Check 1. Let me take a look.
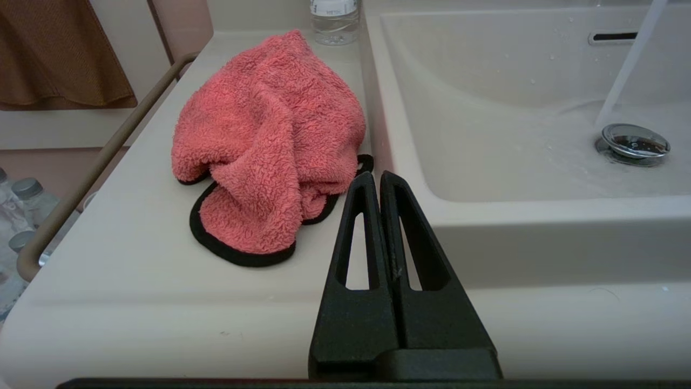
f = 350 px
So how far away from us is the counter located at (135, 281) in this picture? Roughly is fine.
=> Somewhere near 21 cm.
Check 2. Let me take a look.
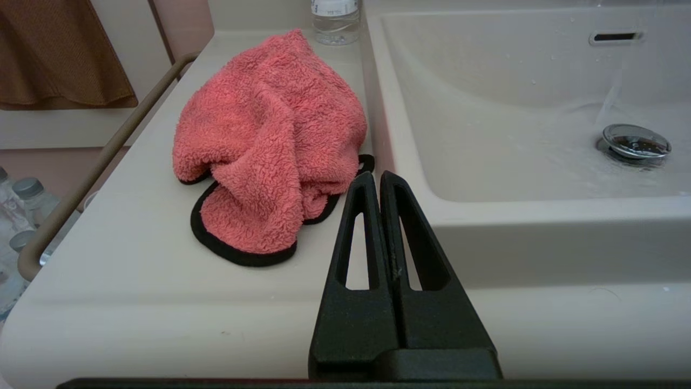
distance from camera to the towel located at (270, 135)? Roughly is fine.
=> 21 cm, roughly.
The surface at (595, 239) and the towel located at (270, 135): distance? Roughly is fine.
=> Close to 18 cm.
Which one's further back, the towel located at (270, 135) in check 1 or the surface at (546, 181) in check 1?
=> The surface at (546, 181) in check 1.
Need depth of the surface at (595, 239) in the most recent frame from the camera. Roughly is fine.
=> The camera is 18 cm from the surface at (595, 239) in the most recent frame.
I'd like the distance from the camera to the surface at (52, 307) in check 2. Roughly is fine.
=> Estimated at 19 cm.
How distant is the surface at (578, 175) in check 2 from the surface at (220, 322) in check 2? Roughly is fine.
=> roughly 38 cm
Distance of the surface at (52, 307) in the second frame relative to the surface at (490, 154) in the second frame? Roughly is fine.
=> Roughly 40 cm.
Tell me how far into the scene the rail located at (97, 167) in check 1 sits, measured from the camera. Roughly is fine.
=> 32 cm from the camera.
